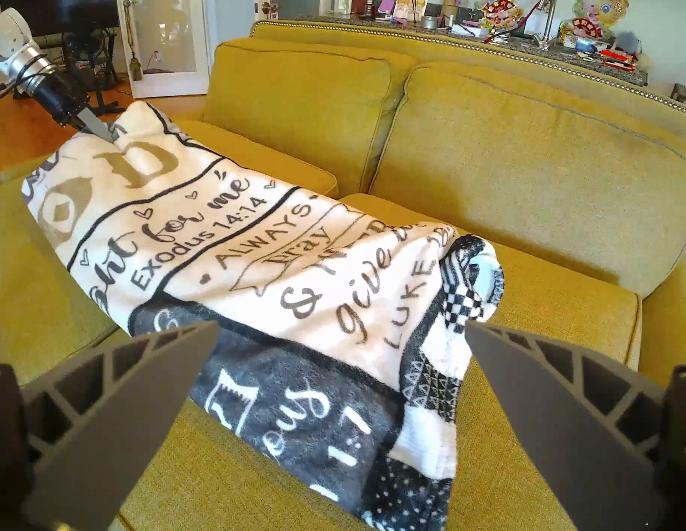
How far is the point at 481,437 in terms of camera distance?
13.97 inches

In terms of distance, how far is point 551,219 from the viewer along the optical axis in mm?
643

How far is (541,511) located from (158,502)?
34.7cm

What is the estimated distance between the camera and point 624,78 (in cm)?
116.5

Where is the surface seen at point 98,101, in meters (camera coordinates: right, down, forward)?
(-2.367, -1.545, 3.121)

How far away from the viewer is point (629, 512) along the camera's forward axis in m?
0.052

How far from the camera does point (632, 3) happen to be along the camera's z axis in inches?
56.74

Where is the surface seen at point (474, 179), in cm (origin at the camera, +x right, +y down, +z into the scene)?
(26.0, -16.7, 70.3)

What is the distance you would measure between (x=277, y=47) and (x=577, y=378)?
1094 mm

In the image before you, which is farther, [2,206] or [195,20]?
[195,20]

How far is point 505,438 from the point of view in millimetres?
353

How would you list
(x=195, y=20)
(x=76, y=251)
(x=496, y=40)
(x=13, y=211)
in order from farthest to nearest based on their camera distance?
(x=195, y=20) > (x=496, y=40) > (x=13, y=211) > (x=76, y=251)

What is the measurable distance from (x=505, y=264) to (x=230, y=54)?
3.220ft

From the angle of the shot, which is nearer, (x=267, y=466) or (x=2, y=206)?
(x=267, y=466)

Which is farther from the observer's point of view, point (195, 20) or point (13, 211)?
point (195, 20)

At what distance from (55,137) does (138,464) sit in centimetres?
357.4

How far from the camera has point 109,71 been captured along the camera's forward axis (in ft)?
11.456

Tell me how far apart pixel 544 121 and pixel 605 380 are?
2.359ft

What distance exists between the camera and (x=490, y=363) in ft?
0.319

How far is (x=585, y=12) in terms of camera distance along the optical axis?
160.0 cm

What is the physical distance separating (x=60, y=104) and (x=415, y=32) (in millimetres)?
897

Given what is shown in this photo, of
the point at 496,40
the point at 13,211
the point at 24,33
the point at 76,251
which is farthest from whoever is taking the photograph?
the point at 496,40

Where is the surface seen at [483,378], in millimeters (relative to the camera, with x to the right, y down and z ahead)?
(154, 126, 403)
